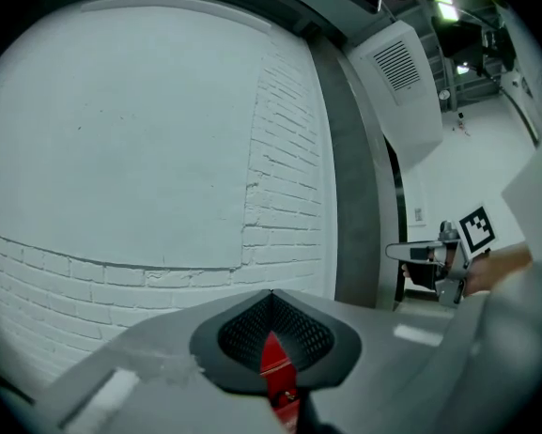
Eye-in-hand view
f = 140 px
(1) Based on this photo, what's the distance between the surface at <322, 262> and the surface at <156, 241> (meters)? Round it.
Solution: 0.63
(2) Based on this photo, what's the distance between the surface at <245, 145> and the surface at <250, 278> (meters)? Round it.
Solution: 0.44
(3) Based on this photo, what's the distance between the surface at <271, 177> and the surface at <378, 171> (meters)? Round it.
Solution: 0.47
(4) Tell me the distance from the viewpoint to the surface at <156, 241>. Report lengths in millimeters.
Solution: 294
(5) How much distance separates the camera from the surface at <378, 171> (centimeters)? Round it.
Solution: 52
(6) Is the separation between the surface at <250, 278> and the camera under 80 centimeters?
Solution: Yes
